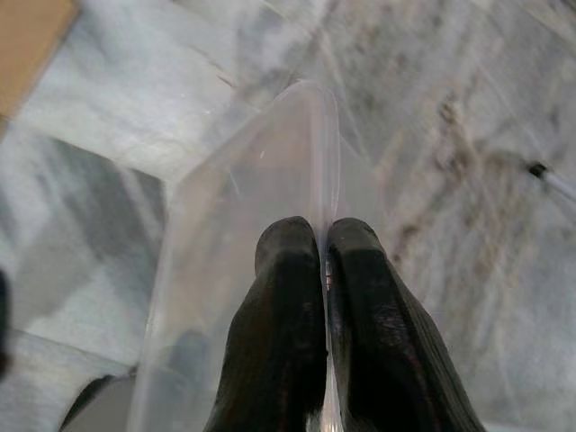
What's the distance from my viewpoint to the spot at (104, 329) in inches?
23.9 inches.
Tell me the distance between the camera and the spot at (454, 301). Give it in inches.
29.6 inches.
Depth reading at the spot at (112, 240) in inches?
24.7 inches.
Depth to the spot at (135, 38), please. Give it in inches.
26.2 inches.
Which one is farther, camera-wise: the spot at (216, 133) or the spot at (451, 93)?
The spot at (451, 93).
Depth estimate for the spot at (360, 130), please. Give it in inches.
28.7 inches.
